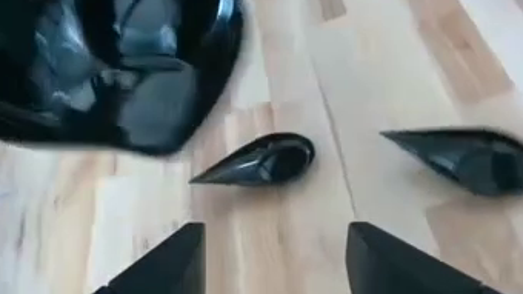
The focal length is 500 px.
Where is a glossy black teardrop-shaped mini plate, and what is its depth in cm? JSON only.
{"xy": [474, 156], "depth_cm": 32.6}
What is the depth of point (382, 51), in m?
0.435
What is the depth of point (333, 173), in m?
0.379
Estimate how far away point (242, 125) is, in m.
0.447
